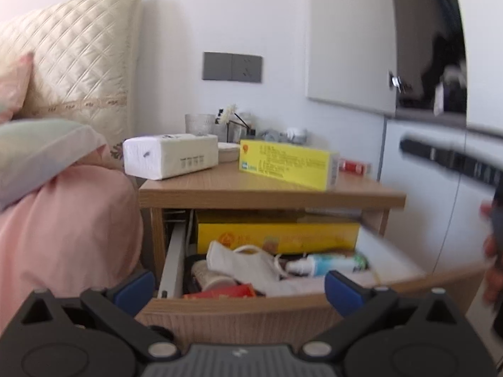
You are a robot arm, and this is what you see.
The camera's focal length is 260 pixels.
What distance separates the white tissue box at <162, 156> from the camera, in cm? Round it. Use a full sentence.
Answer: The white tissue box at <162, 156> is at a depth of 33 cm.
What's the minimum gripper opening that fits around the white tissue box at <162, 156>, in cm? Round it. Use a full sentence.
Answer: The real width of the white tissue box at <162, 156> is roughly 6 cm.
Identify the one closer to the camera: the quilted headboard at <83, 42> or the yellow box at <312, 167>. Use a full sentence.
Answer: The nearer to the camera, of the quilted headboard at <83, 42> and the yellow box at <312, 167>, is the yellow box.
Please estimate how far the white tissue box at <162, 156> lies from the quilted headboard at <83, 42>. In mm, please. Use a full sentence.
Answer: The white tissue box at <162, 156> and the quilted headboard at <83, 42> are 453 mm apart.
